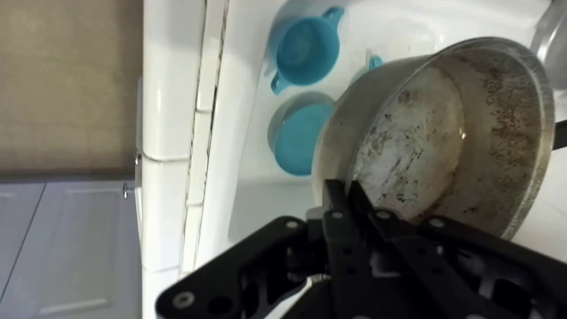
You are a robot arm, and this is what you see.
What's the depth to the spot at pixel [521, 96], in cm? 19.9 cm
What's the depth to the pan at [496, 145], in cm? 22.3 cm
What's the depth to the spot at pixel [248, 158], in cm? 54.2 cm
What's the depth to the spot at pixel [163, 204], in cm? 32.9 cm
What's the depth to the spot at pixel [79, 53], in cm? 105.9 cm
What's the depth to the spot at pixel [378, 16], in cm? 46.2 cm
